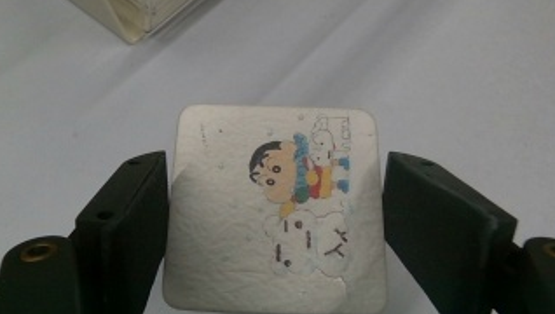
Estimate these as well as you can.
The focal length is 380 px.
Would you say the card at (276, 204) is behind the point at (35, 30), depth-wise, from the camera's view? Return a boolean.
false
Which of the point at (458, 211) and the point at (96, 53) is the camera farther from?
Looks like the point at (96, 53).
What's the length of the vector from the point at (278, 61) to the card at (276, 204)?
Roughly 12 centimeters.
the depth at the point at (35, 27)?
It's roughly 21 centimeters from the lens.
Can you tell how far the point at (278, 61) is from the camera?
Somewhere near 19 centimeters.
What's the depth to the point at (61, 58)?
It's about 20 centimeters away.
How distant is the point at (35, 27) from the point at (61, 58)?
About 3 centimeters, straight-line.
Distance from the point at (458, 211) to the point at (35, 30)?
Best guess: 23 centimeters.
